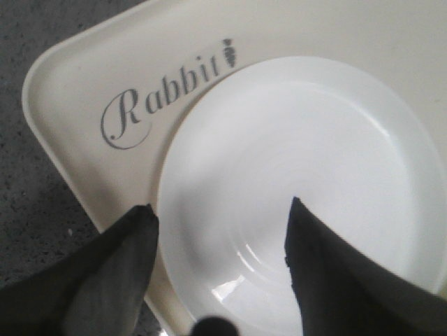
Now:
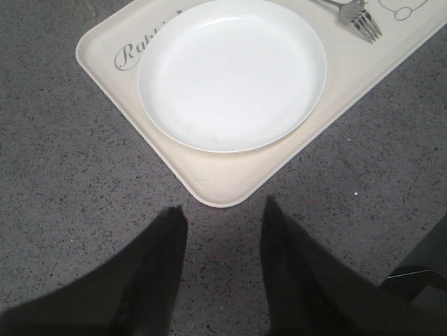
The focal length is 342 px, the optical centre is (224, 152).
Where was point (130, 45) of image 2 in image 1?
[133, 92]
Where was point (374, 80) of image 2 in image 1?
out of view
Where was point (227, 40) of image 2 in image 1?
[305, 129]
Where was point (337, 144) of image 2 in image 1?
out of view
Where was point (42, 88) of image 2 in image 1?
out of view
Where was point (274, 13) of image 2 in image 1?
[386, 106]
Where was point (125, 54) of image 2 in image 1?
[123, 113]
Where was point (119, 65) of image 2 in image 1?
[110, 135]
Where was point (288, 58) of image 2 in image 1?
[391, 188]
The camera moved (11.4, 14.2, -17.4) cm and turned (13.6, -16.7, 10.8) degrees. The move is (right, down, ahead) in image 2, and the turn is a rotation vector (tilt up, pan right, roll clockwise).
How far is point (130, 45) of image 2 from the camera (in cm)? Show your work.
Match in image 1: (133, 92)
Lens distortion: small
Corrected for the turn = (133, 92) rotated by (-13.6, 16.7, -10.8) degrees = (233, 183)
Parallax in y = 183 - 45 = 138 px
Pixels from centre = 183 - 152 = 31 px
Depth = (focal length · move down - pixels from centre · move ahead) / parallax = (342 · 14.2 - 31 · (-17.4)) / 138 = (4856.4 - (-539.4)) / 138 = 5395.8 / 138 = 39.1 cm
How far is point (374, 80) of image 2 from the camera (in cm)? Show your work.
Match in image 1: out of view, so can't triangulate
Depth ≈ 33.2 cm
